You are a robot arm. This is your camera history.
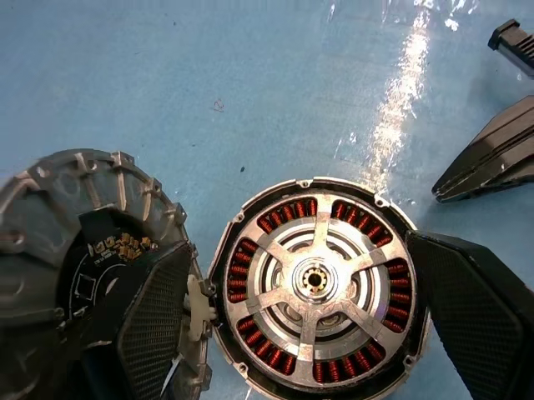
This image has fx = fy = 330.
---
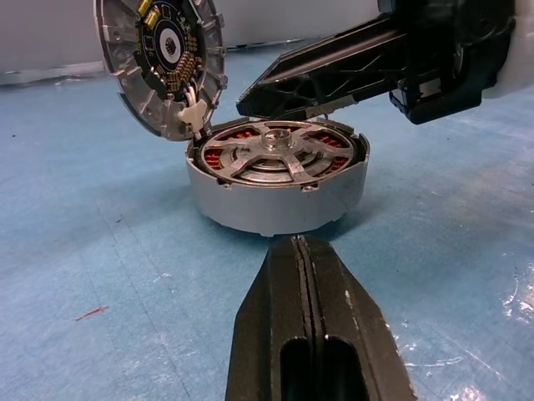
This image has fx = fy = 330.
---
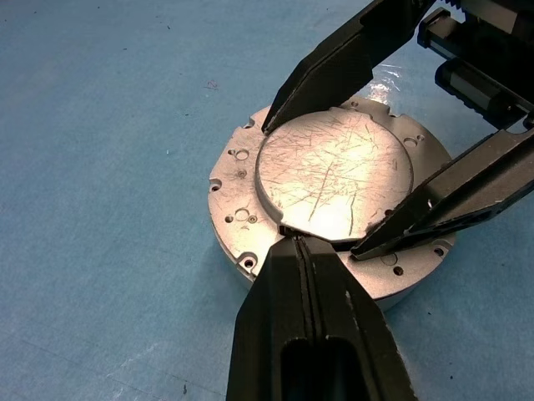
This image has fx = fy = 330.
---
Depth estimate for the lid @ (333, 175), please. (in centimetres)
around 11.0cm

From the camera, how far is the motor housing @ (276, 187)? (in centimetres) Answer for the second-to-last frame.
around 13.7cm

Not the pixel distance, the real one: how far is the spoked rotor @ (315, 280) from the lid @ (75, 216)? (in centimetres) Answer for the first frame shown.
around 9.0cm

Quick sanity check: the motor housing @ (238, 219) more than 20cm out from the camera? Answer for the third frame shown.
no

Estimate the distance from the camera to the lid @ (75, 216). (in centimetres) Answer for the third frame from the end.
around 8.4cm

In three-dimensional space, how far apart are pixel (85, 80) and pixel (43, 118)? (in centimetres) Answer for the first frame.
around 4.7cm

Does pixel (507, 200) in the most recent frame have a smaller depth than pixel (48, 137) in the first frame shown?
yes

